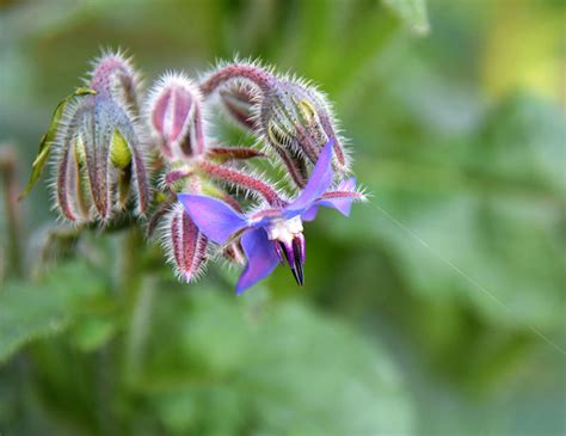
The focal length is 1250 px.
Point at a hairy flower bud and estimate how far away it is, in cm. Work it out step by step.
Pixel: (102, 147)
Endpoints: (91, 220), (114, 54)
Apparent span = sqrt((114 - 91)^2 + (220 - 54)^2) = 168 px
Physical span: about 2.5 cm
Distance from the camera = focal length * physical span / apparent span = 1250 * 2.5 / 168 = 18.6 cm
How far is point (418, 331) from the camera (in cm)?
32.3
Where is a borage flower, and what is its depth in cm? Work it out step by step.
Pixel: (274, 221)
Endpoints: (216, 243), (360, 192)
Apparent span = sqrt((360 - 216)^2 + (243 - 192)^2) = 153 px
Physical span: about 2.1 cm
Distance from the camera = focal length * physical span / apparent span = 1250 * 2.1 / 153 = 17.2 cm
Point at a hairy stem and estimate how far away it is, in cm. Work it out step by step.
Pixel: (241, 180)
Endpoints: (198, 163), (282, 200)
Apparent span = sqrt((282 - 198)^2 + (200 - 163)^2) = 92 px
Physical span: about 1.3 cm
Distance from the camera = focal length * physical span / apparent span = 1250 * 1.3 / 92 = 17.7 cm
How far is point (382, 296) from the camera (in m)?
0.321
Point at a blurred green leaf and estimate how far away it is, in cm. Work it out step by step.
Pixel: (268, 370)
Endpoints: (148, 351), (404, 394)
Apparent span = sqrt((404 - 148)^2 + (394 - 351)^2) = 260 px
Physical span: about 5.3 cm
Distance from the camera = focal length * physical span / apparent span = 1250 * 5.3 / 260 = 25.5 cm
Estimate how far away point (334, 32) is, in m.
0.282
